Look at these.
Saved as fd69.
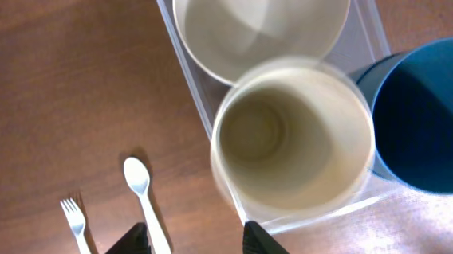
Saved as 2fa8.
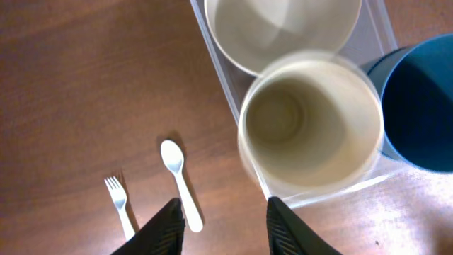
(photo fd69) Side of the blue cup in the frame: right.
